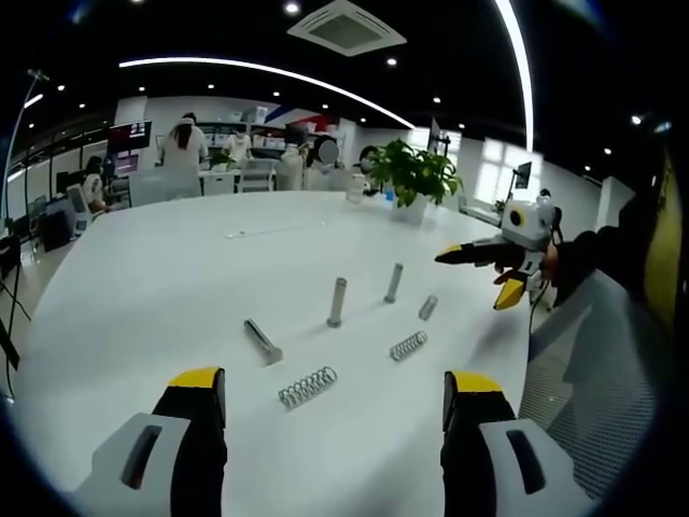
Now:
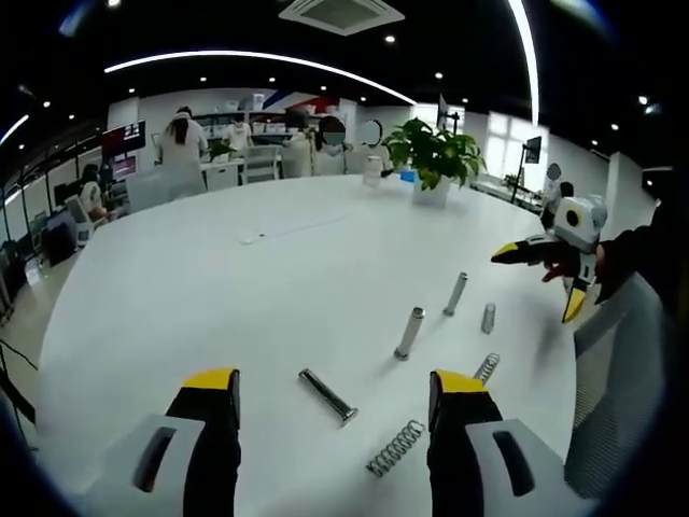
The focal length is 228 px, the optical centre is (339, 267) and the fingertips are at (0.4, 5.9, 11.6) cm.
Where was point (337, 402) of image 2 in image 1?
[267, 344]
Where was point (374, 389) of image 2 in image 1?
[303, 343]
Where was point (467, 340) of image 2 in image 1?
[402, 323]
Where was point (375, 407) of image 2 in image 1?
[299, 355]
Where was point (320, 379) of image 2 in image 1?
[258, 327]
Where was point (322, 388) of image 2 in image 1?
[259, 333]
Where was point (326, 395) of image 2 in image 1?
[260, 339]
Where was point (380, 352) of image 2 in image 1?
[317, 321]
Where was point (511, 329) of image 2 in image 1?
[452, 318]
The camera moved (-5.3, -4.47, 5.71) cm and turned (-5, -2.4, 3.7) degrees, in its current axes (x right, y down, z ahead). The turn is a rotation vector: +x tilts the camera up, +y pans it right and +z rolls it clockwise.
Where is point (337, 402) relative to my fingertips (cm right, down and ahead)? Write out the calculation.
Match in image 1: (267, 344)
Lens distortion: too large to triangulate
Depth ≈ 15.4 cm
Right of the camera ≈ -0.1 cm
Down from the camera ≈ 10.3 cm
From the fingertips = (right, down, depth) - fingertips = (-0.1, 10.3, 15.4) - (0.4, 5.9, 11.6) = (-0.5, 4.4, 3.8) cm
Would closing now pinch that exact spot? no
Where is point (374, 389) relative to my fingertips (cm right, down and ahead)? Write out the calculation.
Match in image 1: (303, 343)
Lens distortion: too large to triangulate
Depth ≈ 17.6 cm
Right of the camera ≈ 3.0 cm
Down from the camera ≈ 10.5 cm
From the fingertips = (right, down, depth) - fingertips = (3.0, 10.5, 17.6) - (0.4, 5.9, 11.6) = (2.6, 4.6, 6.0) cm
Would closing now pinch that exact spot? no
